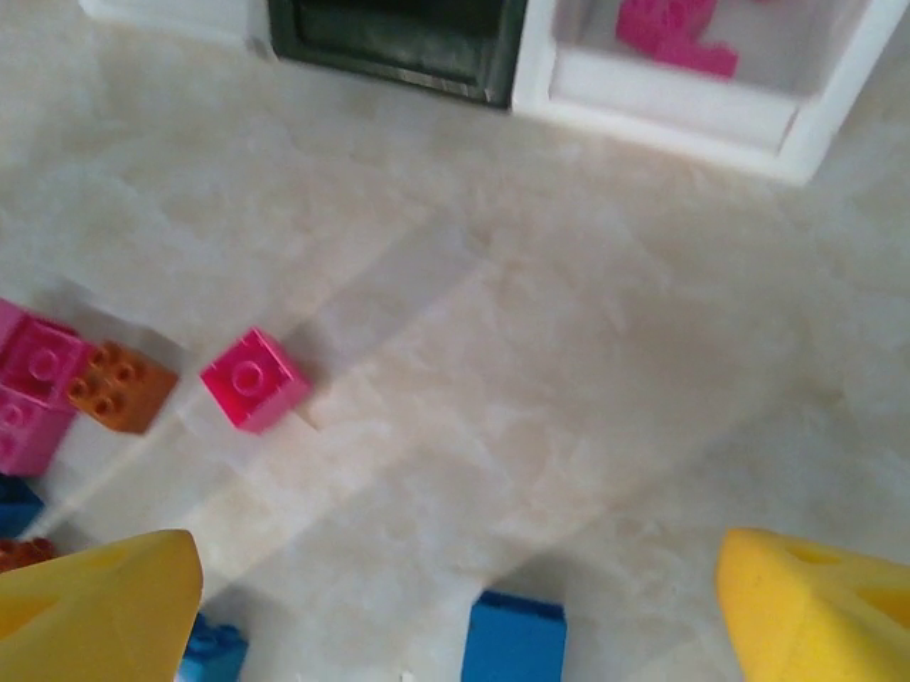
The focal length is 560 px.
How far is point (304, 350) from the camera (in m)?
0.253
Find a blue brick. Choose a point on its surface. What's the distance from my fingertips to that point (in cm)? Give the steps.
Where the fingertips would meet: at (459, 558), depth ≈ 9.3 cm
Blue brick: at (20, 505), depth ≈ 24.1 cm
Ahead = object depth − fingertip depth = 24.1 − 9.3 = 14.8 cm
Right of the fingertips ≈ -19.0 cm
Down from the fingertips ≈ 3.4 cm
Distance = √(ahead² + right² + down²) = √(14.8² + (-19.0)² + 3.4²) = 24.3 cm
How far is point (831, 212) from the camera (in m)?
0.232
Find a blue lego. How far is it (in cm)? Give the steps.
Location: (516, 635)
Opposite edges: (467, 635), (563, 647)
Apparent size = √((563 − 467)² + (647 − 635)²) = 97 px
Physical size ≈ 3.1 cm
Distance from the camera = focal length × physical size / apparent size = 560 × 3.1 / 97 = 17.9 cm
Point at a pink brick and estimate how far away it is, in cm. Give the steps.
Location: (649, 22)
Opposite edges: (616, 27), (704, 27)
Apparent size = 704 − 616 = 88 px
Physical size ≈ 3.9 cm
Distance from the camera = focal length × physical size / apparent size = 560 × 3.9 / 88 = 24.8 cm
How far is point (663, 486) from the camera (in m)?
0.214
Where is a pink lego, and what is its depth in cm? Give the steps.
Location: (253, 380)
Opposite edges: (228, 351), (282, 415)
Apparent size = √((282 − 228)² + (415 − 351)²) = 84 px
Physical size ≈ 3.5 cm
Distance from the camera = focal length × physical size / apparent size = 560 × 3.5 / 84 = 23.3 cm
